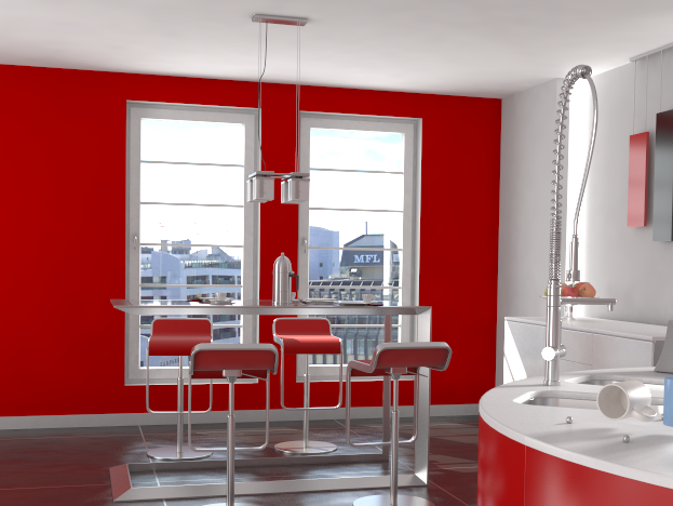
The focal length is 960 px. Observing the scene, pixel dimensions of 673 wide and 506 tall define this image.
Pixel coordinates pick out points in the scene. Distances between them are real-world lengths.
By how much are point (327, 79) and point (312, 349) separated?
2206 mm

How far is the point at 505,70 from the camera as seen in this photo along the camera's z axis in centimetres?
678

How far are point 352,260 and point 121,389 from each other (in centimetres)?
206

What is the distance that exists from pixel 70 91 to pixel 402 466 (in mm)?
3613

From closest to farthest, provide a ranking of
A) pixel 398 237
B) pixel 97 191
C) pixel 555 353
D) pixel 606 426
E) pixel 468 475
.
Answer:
pixel 606 426 < pixel 555 353 < pixel 468 475 < pixel 97 191 < pixel 398 237

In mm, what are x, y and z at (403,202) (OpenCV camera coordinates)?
(545, -405, 7794)

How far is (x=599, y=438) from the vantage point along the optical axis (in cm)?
194

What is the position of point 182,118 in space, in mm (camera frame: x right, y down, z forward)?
(-1167, -1013, 7351)

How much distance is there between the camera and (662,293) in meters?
5.96

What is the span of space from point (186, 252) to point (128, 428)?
139cm

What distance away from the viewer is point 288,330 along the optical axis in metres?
6.47

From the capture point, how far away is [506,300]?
7717 millimetres

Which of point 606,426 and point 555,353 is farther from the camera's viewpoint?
point 555,353

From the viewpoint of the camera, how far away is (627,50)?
6064 mm

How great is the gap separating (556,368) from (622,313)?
383 cm

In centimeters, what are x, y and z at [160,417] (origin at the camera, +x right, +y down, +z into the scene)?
(-132, 124, 717)

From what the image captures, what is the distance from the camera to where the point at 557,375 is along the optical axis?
280 cm

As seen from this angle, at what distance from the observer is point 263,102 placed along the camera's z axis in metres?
7.40

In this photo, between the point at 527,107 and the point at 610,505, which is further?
the point at 527,107

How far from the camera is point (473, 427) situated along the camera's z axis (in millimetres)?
7203

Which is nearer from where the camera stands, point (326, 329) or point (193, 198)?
point (326, 329)

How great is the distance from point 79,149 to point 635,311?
4080 mm

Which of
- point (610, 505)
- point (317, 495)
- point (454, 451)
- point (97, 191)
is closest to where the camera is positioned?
point (610, 505)
